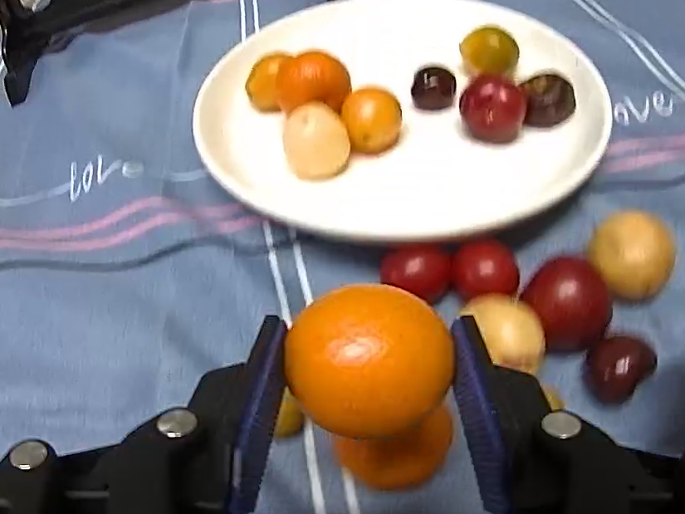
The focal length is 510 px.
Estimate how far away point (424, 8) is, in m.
0.383
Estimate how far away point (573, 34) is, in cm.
38.5
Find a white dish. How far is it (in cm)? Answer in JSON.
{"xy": [442, 185], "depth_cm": 27.7}
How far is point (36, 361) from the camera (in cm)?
21.3
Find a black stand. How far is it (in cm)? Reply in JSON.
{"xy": [32, 31], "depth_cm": 43.5}
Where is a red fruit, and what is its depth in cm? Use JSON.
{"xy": [567, 294], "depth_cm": 19.3}
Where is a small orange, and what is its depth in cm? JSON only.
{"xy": [309, 76], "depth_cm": 28.3}
